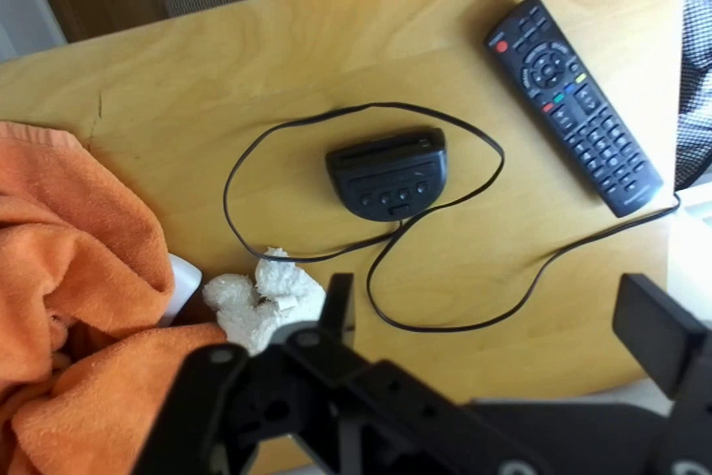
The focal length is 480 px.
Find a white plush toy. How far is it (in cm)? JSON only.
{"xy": [256, 309], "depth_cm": 41.2}
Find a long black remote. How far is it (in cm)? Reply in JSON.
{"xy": [531, 48], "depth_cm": 36.0}
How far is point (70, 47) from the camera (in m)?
0.342
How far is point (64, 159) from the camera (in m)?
0.361
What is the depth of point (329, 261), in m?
0.449
